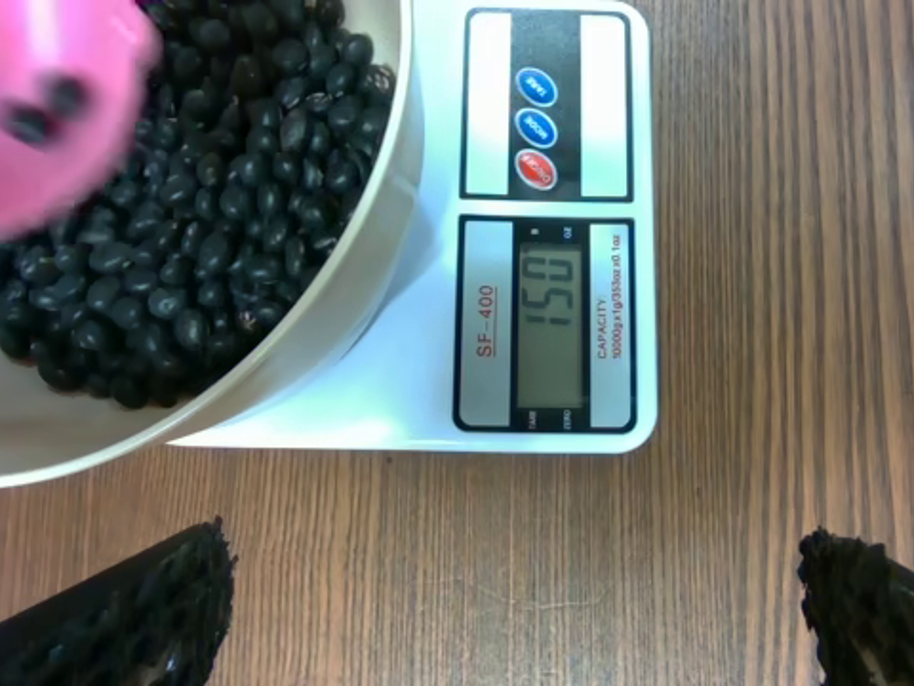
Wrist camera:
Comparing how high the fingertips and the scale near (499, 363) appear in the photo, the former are lower.
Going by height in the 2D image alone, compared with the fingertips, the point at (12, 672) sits lower.
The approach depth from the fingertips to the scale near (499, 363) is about 9.8 centimetres.
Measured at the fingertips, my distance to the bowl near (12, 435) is 12.9 centimetres.
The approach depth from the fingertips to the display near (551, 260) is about 11.6 centimetres.
